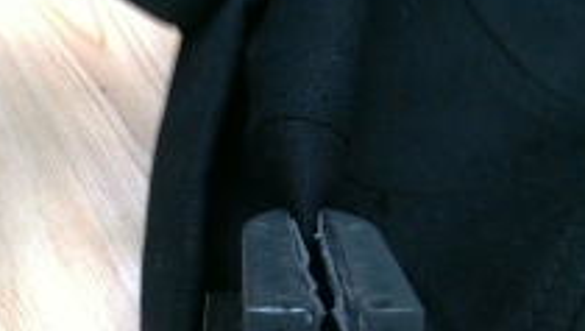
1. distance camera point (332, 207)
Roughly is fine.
0.12 m
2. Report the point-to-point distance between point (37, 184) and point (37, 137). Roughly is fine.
0.02 m
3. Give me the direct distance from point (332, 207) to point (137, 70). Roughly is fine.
0.16 m
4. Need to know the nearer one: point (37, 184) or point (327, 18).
Point (327, 18)
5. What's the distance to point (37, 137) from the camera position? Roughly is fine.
0.22 m
